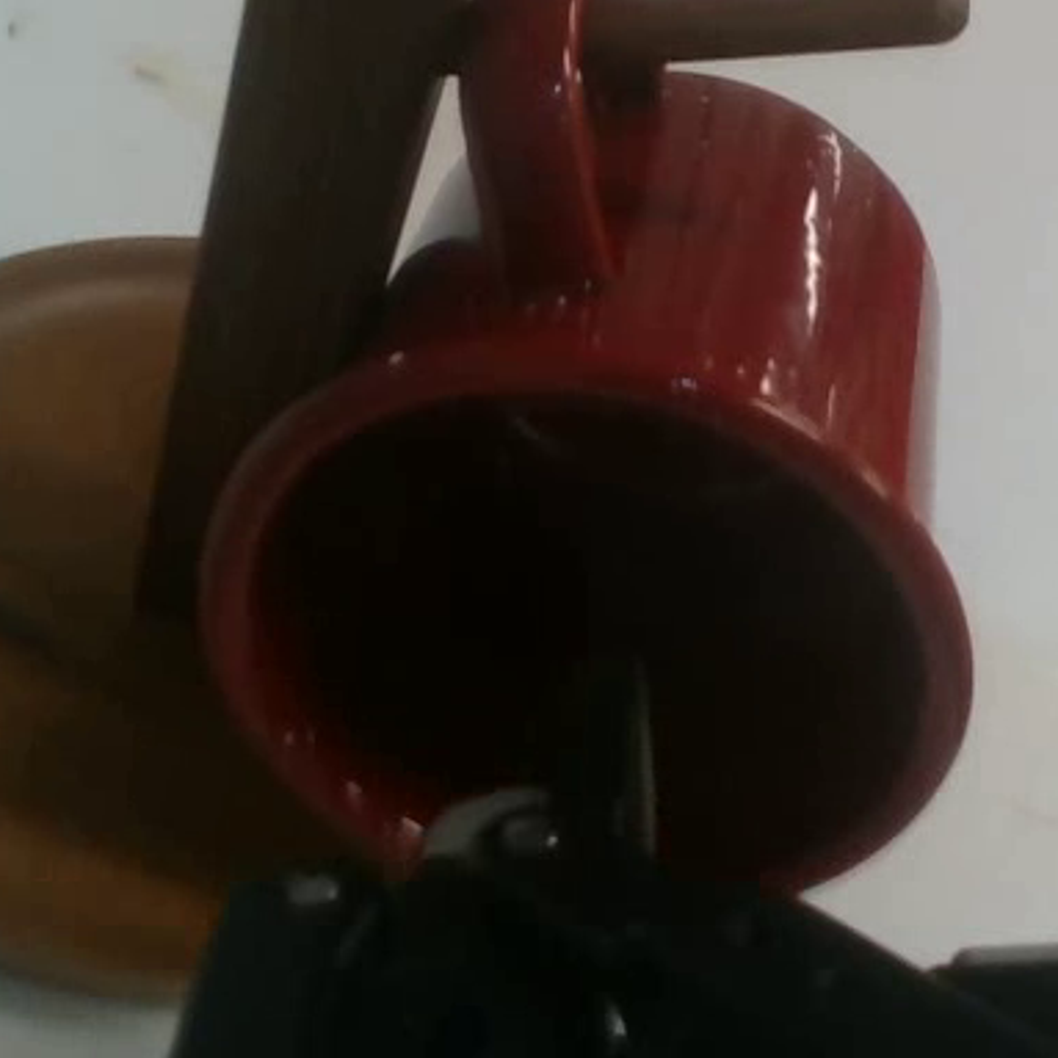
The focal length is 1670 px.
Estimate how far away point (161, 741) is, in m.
0.269
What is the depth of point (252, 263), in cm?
22.3
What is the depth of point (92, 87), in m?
0.381
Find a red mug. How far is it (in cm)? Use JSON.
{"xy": [664, 512], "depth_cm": 28.5}
